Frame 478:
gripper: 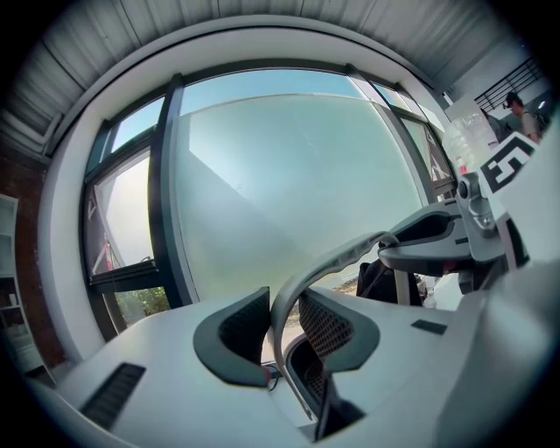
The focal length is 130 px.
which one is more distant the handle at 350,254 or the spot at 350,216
The spot at 350,216
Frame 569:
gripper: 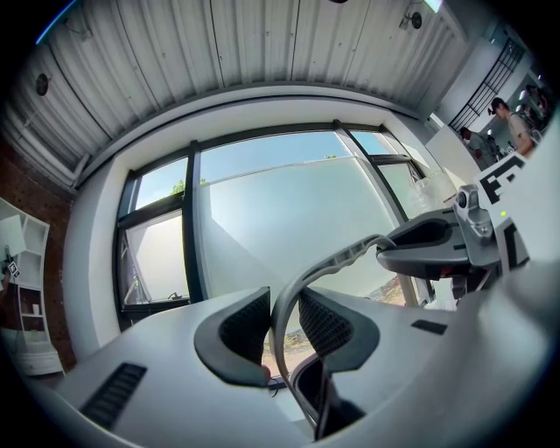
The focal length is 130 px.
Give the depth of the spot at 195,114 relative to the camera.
88.7 cm
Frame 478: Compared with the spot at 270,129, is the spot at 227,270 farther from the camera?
No
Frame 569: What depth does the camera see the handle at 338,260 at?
10.8 cm
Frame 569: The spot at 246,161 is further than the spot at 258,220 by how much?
19.7 cm
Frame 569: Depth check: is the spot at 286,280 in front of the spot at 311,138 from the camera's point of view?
Yes
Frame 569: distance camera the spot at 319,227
95.4 cm
